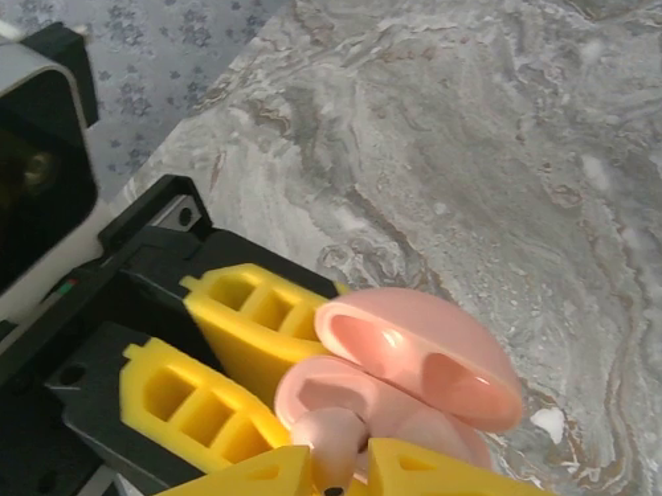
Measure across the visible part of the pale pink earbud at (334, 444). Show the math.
Physical span ≈ 1.4 cm
Edges: (316, 410), (352, 478)
Apparent span = √((352 − 316)² + (478 − 410)²) = 77 px
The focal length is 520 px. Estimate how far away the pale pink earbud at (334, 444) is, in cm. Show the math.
Depth = focal length × physical span ÷ apparent span = 520 × 1.4 ÷ 77 = 9.5 cm
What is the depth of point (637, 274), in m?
0.330
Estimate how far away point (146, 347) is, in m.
0.118
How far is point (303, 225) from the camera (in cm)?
47.5
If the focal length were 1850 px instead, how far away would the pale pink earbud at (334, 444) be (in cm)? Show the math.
Depth = focal length × physical span ÷ apparent span = 1850 × 1.4 ÷ 77 = 33.6 cm
